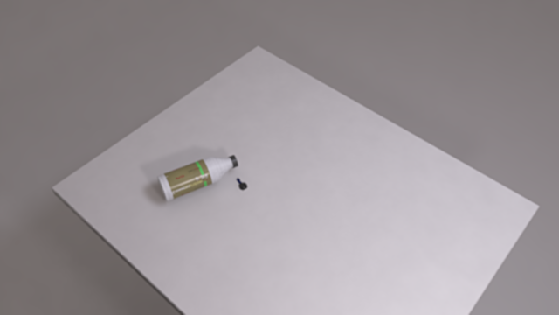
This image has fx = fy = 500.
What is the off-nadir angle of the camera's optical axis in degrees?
About 40°.

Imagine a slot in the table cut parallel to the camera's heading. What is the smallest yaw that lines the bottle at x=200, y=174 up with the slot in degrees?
About 62°.

